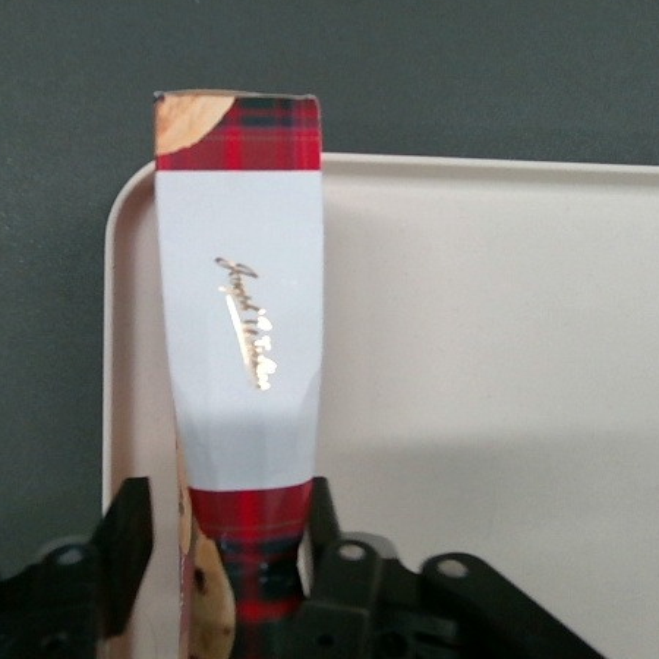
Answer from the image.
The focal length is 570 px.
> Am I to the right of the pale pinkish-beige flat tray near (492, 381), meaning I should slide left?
no
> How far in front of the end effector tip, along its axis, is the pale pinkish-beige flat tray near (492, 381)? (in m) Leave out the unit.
0.059
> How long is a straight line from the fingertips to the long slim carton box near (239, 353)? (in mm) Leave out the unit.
59
